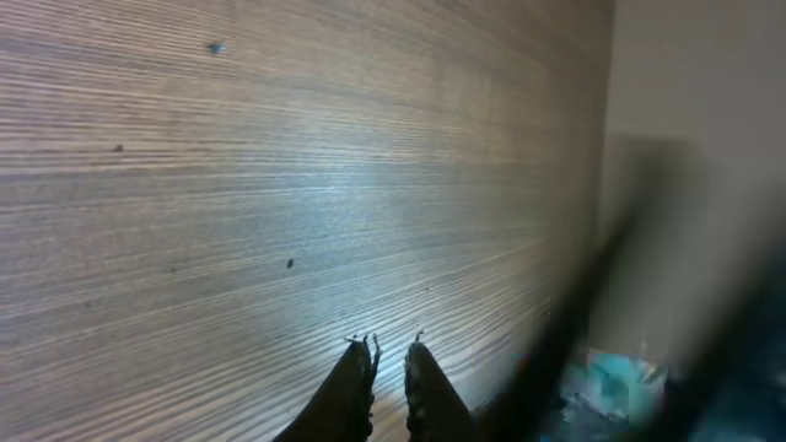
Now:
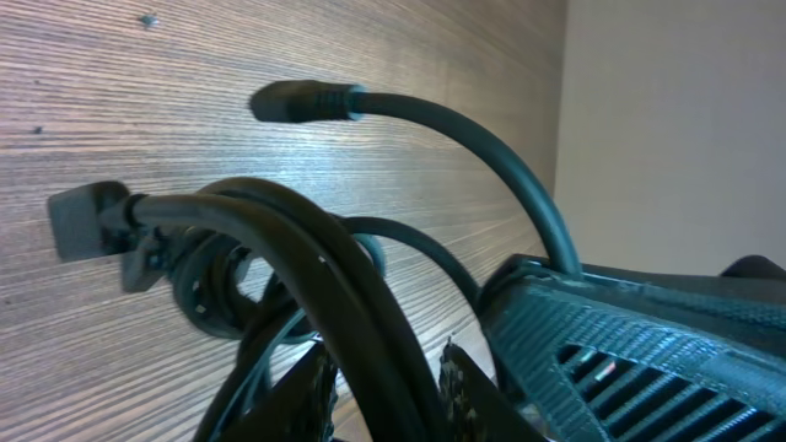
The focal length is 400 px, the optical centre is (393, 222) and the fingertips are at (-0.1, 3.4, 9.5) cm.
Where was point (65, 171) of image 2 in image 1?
[140, 185]
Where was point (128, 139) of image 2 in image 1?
[194, 156]
